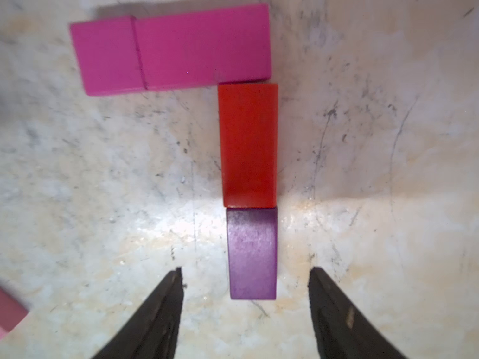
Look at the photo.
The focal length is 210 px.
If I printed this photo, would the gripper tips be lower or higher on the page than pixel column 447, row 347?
higher
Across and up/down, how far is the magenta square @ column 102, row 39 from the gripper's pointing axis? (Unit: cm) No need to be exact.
left by 7 / up by 9
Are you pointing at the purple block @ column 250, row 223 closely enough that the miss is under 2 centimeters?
yep
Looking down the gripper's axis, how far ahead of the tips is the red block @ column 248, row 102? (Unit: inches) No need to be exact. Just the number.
2
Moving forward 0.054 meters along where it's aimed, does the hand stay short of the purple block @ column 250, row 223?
nope
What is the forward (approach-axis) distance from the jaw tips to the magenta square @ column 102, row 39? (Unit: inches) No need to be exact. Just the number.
2
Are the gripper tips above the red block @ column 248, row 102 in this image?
nope
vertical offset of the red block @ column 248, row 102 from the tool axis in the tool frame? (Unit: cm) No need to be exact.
up by 7
